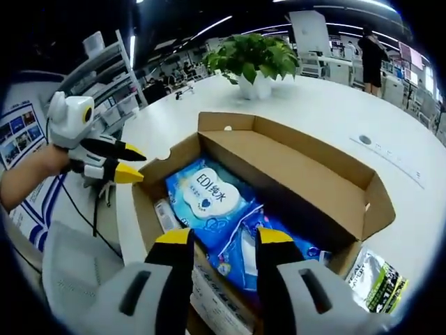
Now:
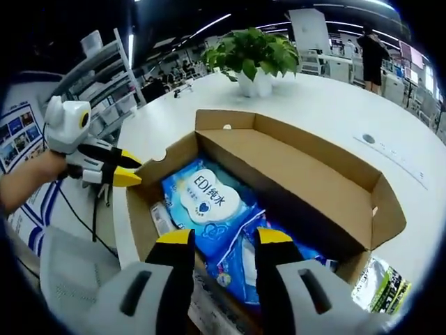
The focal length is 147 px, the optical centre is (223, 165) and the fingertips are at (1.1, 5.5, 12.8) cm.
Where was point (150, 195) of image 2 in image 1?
[154, 193]
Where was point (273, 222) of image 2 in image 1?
[270, 216]
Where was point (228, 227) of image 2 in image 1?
[229, 221]
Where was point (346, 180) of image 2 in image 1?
[342, 179]
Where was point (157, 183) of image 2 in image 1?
[161, 181]
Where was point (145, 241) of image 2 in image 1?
[150, 234]
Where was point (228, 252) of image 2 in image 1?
[228, 243]
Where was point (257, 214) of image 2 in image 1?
[255, 208]
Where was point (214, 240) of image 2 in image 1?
[215, 233]
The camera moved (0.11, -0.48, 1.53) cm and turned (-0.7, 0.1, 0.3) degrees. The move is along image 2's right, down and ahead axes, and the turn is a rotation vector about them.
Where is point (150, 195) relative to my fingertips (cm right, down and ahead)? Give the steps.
Same point in image 1: (154, 193)
Lens distortion: small
With the camera's turn undone = (154, 193) rotated by (0.7, -0.1, -0.3) degrees = (154, 192)
Parallax in x = 154 − 150 = 4 px, too small to triangulate
Estimated depth ≈ 24.4 cm
Right of the camera ≈ -13.5 cm
Down from the camera ≈ 5.7 cm
From the fingertips = (right, down, depth) − fingertips = (-13.5, 5.7, 24.4) − (1.1, 5.5, 12.8) = (-14.6, 0.2, 11.6) cm
Would closing now pinch that exact spot? no
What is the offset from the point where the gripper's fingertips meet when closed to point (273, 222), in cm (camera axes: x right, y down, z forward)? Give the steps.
Same point in image 1: (270, 216)
Lens distortion: small
With the camera's turn undone = (270, 216) rotated by (0.7, -0.1, -0.3) degrees = (270, 214)
Parallax in y = 214 − 222 = -8 px, too small to triangulate
Estimated depth ≈ 15.2 cm
Right of the camera ≈ 5.7 cm
Down from the camera ≈ 6.5 cm
From the fingertips = (right, down, depth) − fingertips = (5.7, 6.5, 15.2) − (1.1, 5.5, 12.8) = (4.6, 1.0, 2.4) cm
Would closing now pinch that exact spot? no
